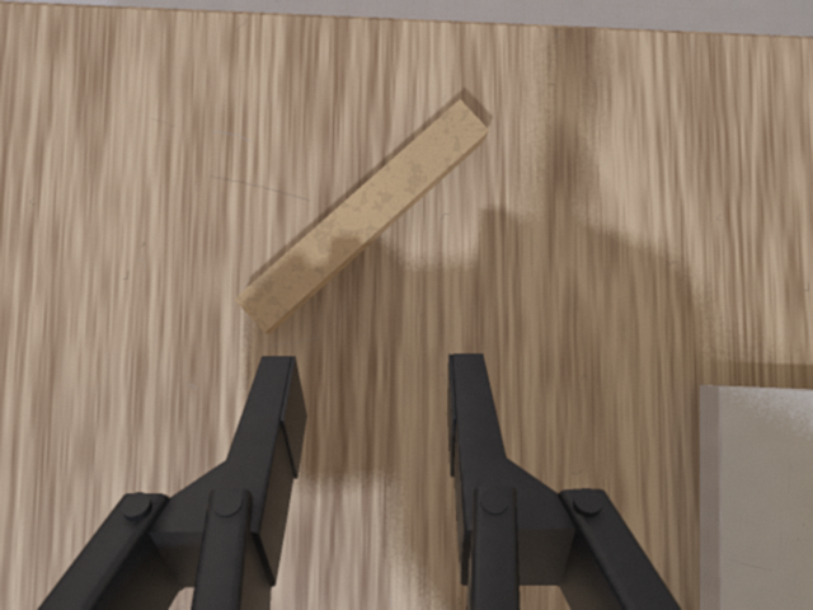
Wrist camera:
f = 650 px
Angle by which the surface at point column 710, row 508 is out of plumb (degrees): 0
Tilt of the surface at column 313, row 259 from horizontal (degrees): 0
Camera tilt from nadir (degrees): 6
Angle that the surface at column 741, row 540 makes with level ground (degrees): 0
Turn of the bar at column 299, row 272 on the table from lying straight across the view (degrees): 43
